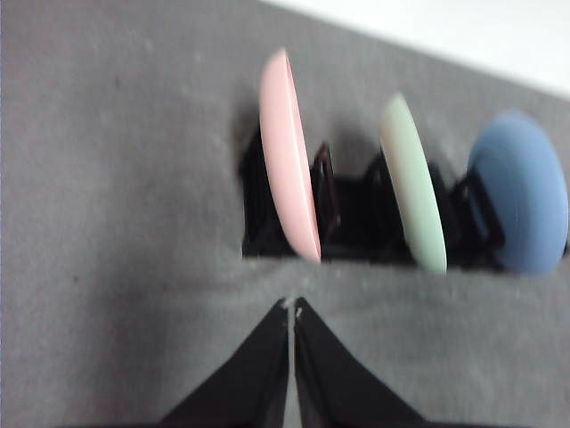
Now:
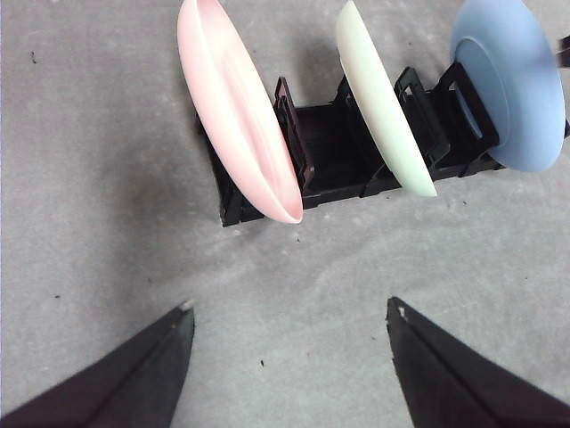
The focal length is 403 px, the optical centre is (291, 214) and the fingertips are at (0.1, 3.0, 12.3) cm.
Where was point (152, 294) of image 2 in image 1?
[163, 300]
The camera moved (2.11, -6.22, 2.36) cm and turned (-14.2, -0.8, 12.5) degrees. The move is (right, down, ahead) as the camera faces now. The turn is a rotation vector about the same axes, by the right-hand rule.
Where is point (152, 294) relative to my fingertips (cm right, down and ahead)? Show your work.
Same point in image 1: (163, 300)
Lens distortion: small
With the camera's turn undone = (163, 300) rotated by (14.2, 0.8, -12.5) degrees = (183, 224)
Shift in y = 224 - 294 = -70 px
Pixels from centre = 224 - 214 = 10 px
Depth = (focal length · move down - pixels from centre · move ahead) / shift = (403 · (-6.22) - 10 · 2.36) / (-70) = (-2506.66 - 23.6) / (-70) = -2530.26 / (-70) = 36.1 cm
Right of the camera = (x - centre x) · depth / focal length = (152 - 291) · 36.1 / 403 = -12.5 cm
Down from the camera = (y - centre y) · depth / focal length = (294 - 214) · 36.1 / 403 = 7.2 cm
Offset = (right, down, depth) - fingertips = (-12.5, 7.2, 36.1) - (0.1, 3.0, 12.3) = (-12.6, 4.2, 23.8) cm
Would the fingertips close on that exact spot? no
